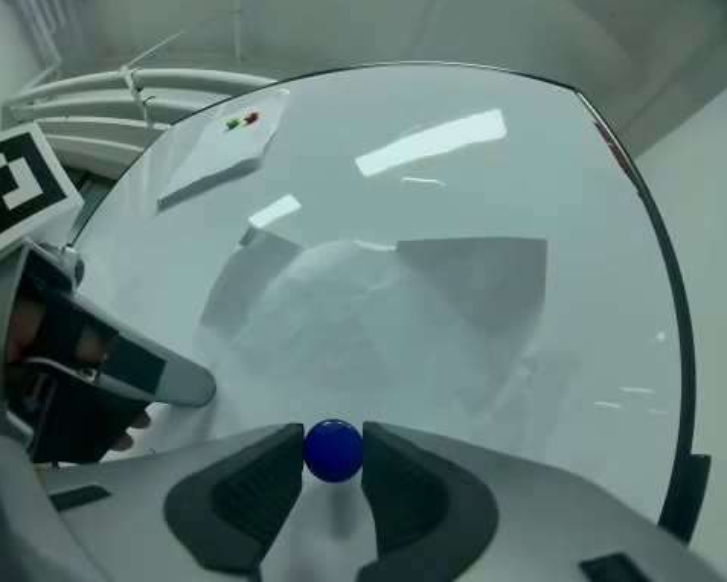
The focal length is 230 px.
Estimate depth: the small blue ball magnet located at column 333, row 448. 9 centimeters
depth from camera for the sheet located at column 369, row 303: 14 centimeters
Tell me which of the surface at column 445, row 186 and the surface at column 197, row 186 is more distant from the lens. the surface at column 197, row 186
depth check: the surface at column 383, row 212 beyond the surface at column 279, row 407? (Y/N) Y
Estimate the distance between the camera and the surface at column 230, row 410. 12 centimeters
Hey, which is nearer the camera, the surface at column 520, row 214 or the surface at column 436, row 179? the surface at column 520, row 214
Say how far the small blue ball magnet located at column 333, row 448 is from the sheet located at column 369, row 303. 8 centimeters
